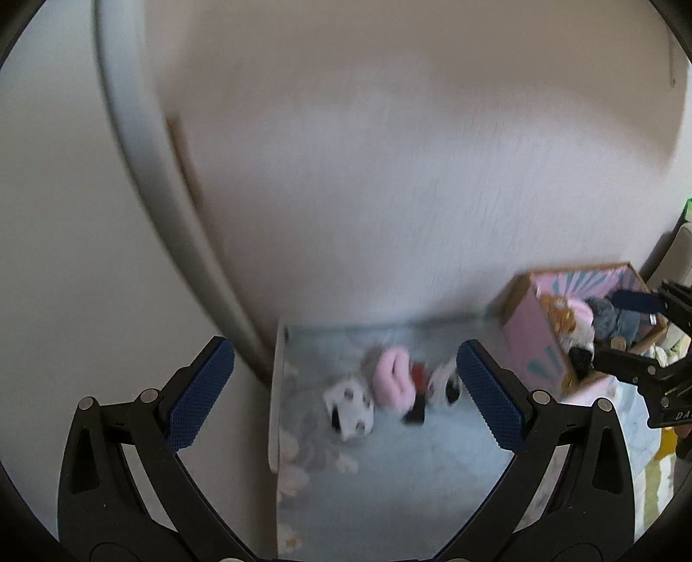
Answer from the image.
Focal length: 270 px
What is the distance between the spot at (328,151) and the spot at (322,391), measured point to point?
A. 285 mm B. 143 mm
A.
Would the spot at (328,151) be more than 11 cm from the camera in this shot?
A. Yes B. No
A.
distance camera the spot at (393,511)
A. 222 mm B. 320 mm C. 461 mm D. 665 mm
A.
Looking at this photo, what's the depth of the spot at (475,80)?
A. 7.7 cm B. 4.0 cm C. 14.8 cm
C.
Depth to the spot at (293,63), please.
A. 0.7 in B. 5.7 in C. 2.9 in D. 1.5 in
B.
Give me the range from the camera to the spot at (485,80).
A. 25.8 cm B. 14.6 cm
B.
